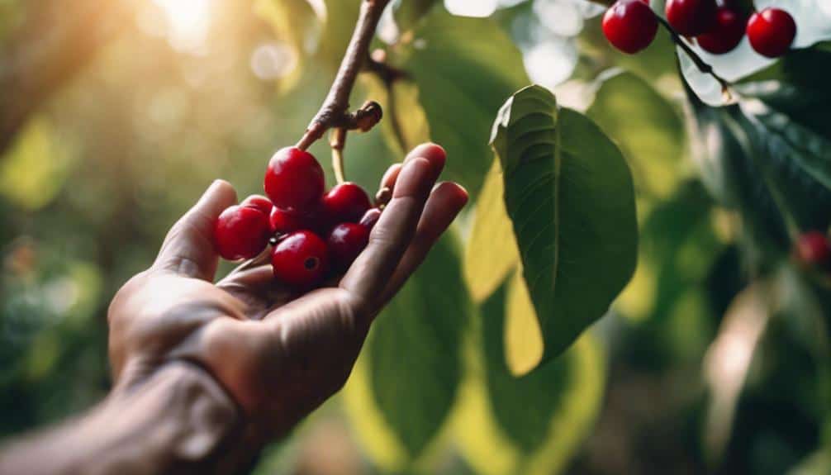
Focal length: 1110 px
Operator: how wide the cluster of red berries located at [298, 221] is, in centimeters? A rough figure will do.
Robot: roughly 5 cm
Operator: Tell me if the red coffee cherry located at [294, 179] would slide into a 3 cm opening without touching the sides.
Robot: yep
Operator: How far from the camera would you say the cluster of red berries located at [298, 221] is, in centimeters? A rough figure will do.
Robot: roughly 32 cm
